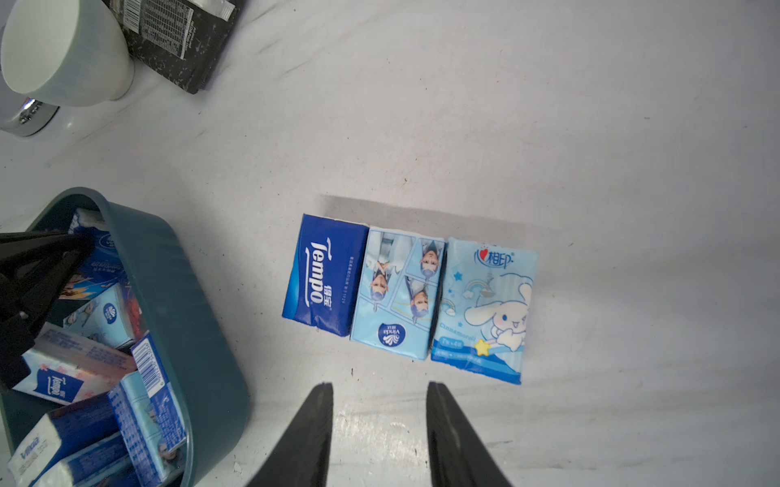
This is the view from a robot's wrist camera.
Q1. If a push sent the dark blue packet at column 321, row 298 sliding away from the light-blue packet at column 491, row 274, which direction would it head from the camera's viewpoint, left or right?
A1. left

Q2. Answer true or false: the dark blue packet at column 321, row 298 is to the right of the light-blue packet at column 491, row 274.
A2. false

